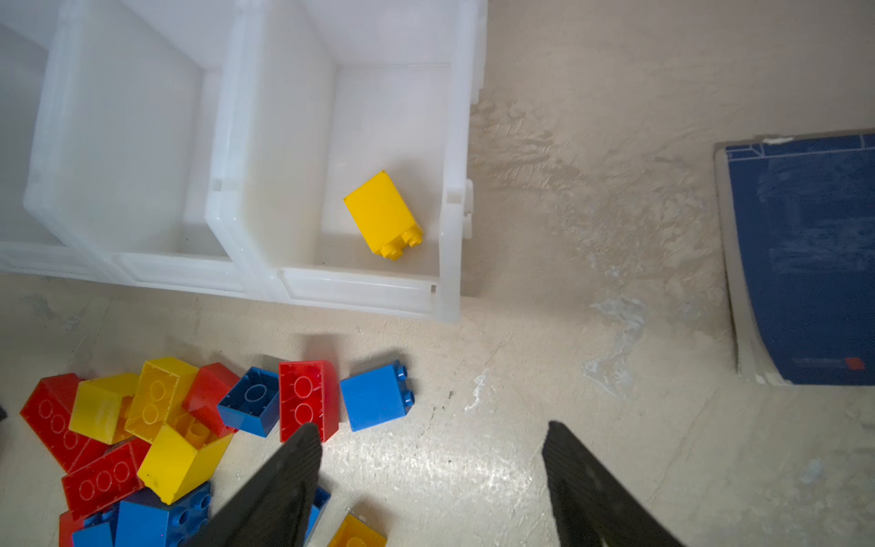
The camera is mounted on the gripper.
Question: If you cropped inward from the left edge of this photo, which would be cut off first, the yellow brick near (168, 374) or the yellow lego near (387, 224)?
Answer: the yellow brick

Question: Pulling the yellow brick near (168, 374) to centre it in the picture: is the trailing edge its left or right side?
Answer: left

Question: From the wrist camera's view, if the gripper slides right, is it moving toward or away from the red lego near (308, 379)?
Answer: away from

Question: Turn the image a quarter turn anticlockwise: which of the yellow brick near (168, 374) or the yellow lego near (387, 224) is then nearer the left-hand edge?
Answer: the yellow lego

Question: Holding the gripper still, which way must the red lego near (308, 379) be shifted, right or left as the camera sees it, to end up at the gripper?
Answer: right

